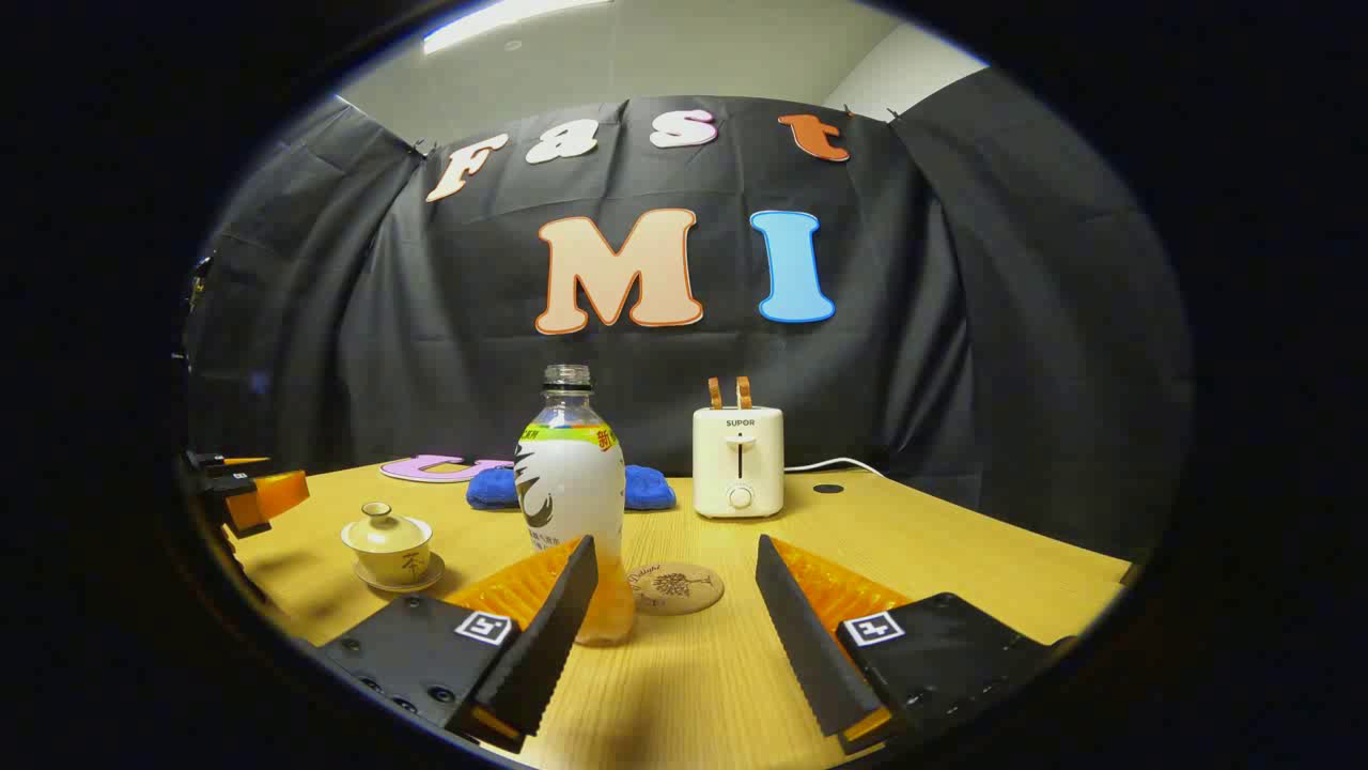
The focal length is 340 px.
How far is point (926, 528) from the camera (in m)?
0.340
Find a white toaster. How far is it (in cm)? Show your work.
Position in the image: (739, 434)
Endpoints: (693, 462), (783, 462)
Size in pixels = 783 - 693 = 90 px
Physical size ≈ 12.8 cm
Depth = focal length × physical size / size in pixels = 340 × 12.8 / 90 = 48.4 cm
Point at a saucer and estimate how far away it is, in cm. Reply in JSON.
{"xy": [434, 559], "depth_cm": 22.0}
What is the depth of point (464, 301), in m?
0.783
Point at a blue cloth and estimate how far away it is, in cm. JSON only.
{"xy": [492, 493], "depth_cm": 45.5}
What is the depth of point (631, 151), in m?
0.732
